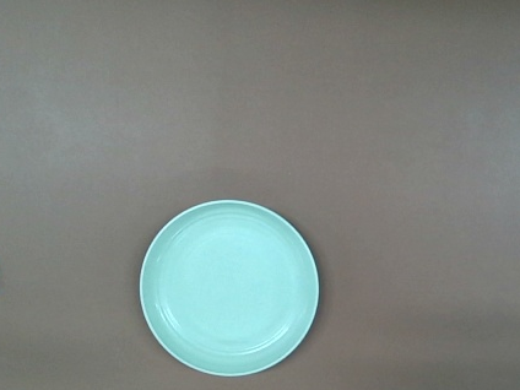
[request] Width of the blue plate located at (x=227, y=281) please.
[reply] 19.8 centimeters.
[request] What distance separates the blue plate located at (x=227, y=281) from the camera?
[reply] 54.8 centimeters.
